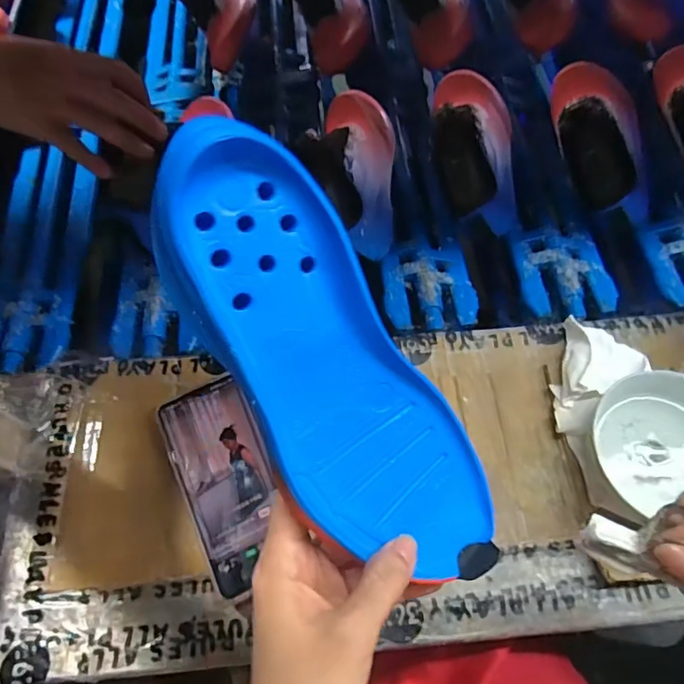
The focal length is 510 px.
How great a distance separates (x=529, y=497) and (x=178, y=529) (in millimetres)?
269

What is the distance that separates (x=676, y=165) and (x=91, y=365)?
0.666m

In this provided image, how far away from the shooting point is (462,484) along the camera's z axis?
27.9cm

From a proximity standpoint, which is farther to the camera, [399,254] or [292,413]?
[399,254]

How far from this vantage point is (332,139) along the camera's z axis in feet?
1.765

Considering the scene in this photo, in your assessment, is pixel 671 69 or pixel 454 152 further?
pixel 671 69

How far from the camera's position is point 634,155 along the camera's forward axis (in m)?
0.556

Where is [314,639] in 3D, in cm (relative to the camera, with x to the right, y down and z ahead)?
(-1.2, 12.7, 22.0)

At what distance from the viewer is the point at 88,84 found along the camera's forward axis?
44.6 cm

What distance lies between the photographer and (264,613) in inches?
9.15

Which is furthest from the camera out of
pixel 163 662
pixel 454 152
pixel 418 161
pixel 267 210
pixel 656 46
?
pixel 656 46

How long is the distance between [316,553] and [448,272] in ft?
1.161

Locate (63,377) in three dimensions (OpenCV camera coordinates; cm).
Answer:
(-24.3, 3.1, 44.9)

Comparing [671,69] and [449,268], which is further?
[671,69]

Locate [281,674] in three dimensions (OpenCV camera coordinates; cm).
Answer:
(-2.6, 14.1, 21.9)

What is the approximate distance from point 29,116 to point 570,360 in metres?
0.495

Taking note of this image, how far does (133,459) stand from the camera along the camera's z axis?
409 millimetres

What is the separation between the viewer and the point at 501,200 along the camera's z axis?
1.777ft

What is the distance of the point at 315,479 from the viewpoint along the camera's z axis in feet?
0.800

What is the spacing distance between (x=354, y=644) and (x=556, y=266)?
0.429 metres

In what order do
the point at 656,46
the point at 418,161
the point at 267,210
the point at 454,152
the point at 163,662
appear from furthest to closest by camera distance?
the point at 656,46 > the point at 418,161 > the point at 454,152 > the point at 163,662 > the point at 267,210

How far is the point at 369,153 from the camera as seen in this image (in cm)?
54.7

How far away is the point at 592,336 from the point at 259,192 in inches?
13.17
